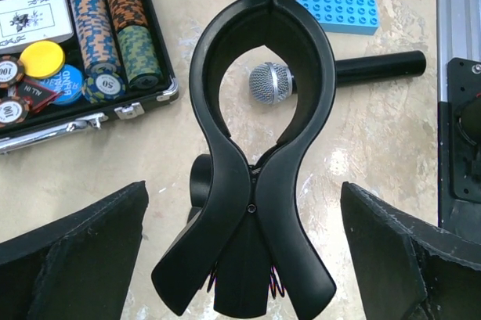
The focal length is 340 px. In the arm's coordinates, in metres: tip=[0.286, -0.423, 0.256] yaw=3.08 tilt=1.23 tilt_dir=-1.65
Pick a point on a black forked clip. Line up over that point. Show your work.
Black forked clip: at (240, 245)
Where the gripper would land: (243, 190)
Gap right in the picture ≈ -0.001 m
Gap up in the picture ≈ -0.026 m
Picture right, in the arm's axes = (cos(yaw), sin(yaw)) = (cos(3.08), sin(3.08)) = (-0.998, 0.062)
Picture up, in the arm's axes = (-sin(yaw), cos(yaw)) = (-0.062, -0.998)
Move = gap right * picture right + gap up * picture up = -0.001 * (-0.998, 0.062) + (-0.026) * (-0.062, -0.998) = (0.003, 0.026) m
New position = tip + move = (0.286, -0.423) + (0.003, 0.026) = (0.289, -0.397) m
Length of the move = sqrt(0.003^2 + 0.026^2) = 0.026 m
Lined up before moving (within 0.02 m)? 0.026 >= 0.02, so no
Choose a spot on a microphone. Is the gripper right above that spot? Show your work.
Microphone: at (386, 67)
Where the gripper would land: (243, 190)
Gap right in the picture ≈ 0.186 m
Gap up in the picture ≈ 0.217 m
Picture right, in the arm's axes = (cos(yaw), sin(yaw)) = (cos(3.08), sin(3.08)) = (-0.998, 0.062)
Picture up, in the arm's axes = (-sin(yaw), cos(yaw)) = (-0.062, -0.998)
Move = gap right * picture right + gap up * picture up = 0.186 * (-0.998, 0.062) + 0.217 * (-0.062, -0.998) = (-0.199, -0.205) m
New position = tip + move = (0.286, -0.423) + (-0.199, -0.205) = (0.087, -0.628) m
Length of the move = sqrt((-0.199)^2 + (-0.205)^2) = 0.286 m
Lined up (within 0.02 m)? 0.286 >= 0.02, so no
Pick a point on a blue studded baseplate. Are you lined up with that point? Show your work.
Blue studded baseplate: at (340, 2)
Where the gripper would land: (243, 190)
Gap right in the picture ≈ 0.132 m
Gap up in the picture ≈ 0.320 m
Picture right, in the arm's axes = (cos(yaw), sin(yaw)) = (cos(3.08), sin(3.08)) = (-0.998, 0.062)
Picture up, in the arm's axes = (-sin(yaw), cos(yaw)) = (-0.062, -0.998)
Move = gap right * picture right + gap up * picture up = 0.132 * (-0.998, 0.062) + 0.320 * (-0.062, -0.998) = (-0.152, -0.311) m
New position = tip + move = (0.286, -0.423) + (-0.152, -0.311) = (0.134, -0.734) m
Length of the move = sqrt((-0.152)^2 + (-0.311)^2) = 0.346 m
Lined up (within 0.02 m)? 0.346 >= 0.02, so no
